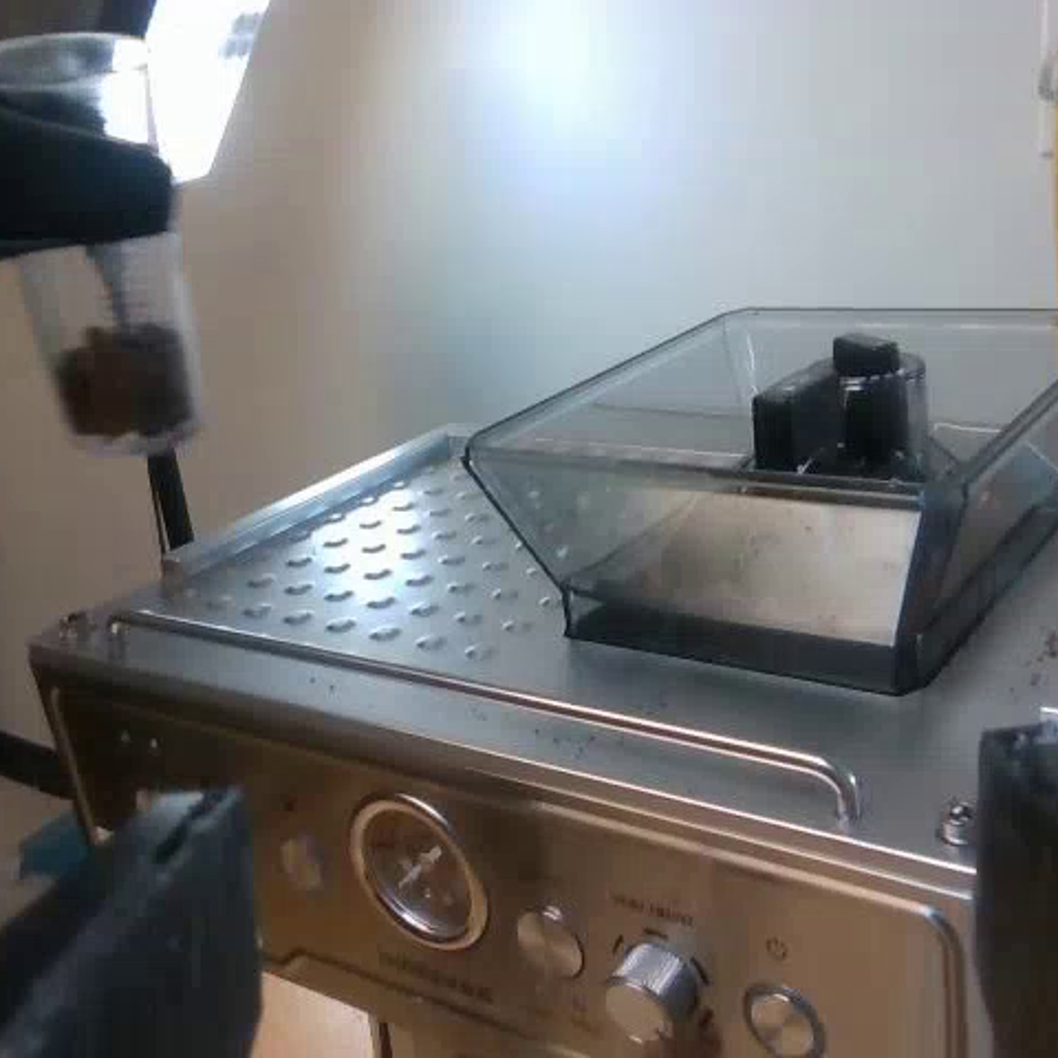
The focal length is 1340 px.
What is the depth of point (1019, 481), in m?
0.338
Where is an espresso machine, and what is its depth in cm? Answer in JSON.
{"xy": [598, 695], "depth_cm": 33.3}
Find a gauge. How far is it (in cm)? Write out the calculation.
Position in the image: (411, 865)
Endpoints: (374, 802), (459, 947)
Span in the image = sqrt((459 - 374)^2 + (947 - 802)^2) = 168 px
Actual span: about 4.3 cm
Depth = focal length * actual span / span in the image = 1340 * 4.3 / 168 = 34.3 cm
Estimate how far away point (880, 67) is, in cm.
108.0
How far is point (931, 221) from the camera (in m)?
1.096
